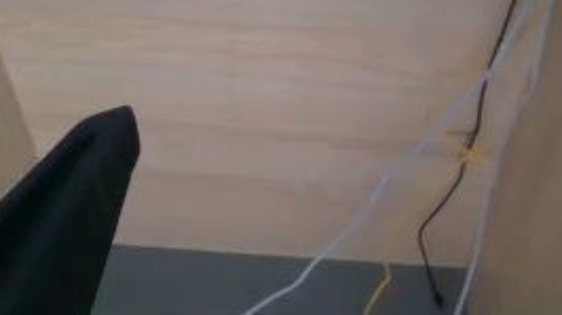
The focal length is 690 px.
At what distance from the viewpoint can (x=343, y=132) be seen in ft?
3.559

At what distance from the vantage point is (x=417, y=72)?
3.224 ft

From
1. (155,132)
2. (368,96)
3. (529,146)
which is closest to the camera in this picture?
(529,146)

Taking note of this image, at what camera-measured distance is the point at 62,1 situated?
97.3cm

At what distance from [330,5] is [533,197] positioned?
1.197ft

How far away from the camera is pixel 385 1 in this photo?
90.5 cm

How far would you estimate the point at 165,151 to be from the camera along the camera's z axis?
1.160 metres

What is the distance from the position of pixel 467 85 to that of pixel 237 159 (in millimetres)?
391

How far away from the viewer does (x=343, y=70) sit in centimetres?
99.7

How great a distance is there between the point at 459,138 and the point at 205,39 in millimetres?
400

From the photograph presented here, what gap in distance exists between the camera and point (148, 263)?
52.13 inches

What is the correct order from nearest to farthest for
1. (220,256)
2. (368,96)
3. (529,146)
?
(529,146)
(368,96)
(220,256)

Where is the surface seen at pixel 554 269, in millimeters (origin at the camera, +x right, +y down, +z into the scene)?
(316, 130, 788)

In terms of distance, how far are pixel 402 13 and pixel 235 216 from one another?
0.515 metres

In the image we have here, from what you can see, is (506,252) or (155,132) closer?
(506,252)

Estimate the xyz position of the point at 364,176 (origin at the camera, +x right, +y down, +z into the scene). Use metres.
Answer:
(0.138, 0.032, 1.148)

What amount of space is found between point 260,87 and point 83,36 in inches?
9.97

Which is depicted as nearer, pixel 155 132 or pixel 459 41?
pixel 459 41

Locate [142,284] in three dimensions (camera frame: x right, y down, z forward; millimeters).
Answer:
(-242, 227, 1295)

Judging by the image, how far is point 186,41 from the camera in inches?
39.15

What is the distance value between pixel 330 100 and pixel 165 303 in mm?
493

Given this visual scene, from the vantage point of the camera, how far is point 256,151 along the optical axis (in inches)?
44.70

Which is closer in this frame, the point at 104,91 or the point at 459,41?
the point at 459,41
